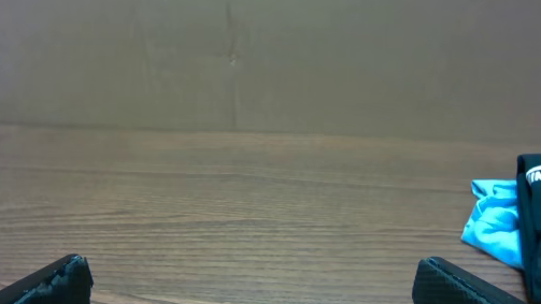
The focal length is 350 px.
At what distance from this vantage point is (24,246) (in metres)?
0.367

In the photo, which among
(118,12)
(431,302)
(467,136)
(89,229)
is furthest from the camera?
(467,136)

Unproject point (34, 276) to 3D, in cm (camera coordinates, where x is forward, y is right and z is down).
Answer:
(7.3, -5.1, 2.7)

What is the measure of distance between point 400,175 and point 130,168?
399mm

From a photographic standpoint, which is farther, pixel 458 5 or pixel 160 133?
pixel 160 133

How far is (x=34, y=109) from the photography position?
0.662 metres

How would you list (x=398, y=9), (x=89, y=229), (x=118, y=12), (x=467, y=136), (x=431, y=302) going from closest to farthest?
1. (x=431, y=302)
2. (x=89, y=229)
3. (x=398, y=9)
4. (x=118, y=12)
5. (x=467, y=136)

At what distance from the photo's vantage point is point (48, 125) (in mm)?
675

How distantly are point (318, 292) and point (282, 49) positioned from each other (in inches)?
15.32

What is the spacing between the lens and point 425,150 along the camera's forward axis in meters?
0.576

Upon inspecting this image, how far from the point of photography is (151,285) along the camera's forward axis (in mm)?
324

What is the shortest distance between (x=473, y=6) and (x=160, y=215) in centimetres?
52.9

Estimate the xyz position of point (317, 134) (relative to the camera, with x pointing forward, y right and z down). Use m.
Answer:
(0.633, 0.084, -0.031)

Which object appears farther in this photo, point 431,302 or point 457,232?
point 457,232

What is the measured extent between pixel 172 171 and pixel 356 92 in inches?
12.87

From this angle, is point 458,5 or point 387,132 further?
point 387,132

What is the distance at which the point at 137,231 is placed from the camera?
1.285ft

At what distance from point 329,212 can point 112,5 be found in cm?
47.9

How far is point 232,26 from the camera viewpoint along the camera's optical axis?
1.842 feet

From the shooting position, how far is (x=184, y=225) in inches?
15.93

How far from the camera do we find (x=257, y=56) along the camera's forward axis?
580 millimetres

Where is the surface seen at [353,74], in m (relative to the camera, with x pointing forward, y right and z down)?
(0.579, 0.135, -0.127)

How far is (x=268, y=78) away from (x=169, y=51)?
0.580ft
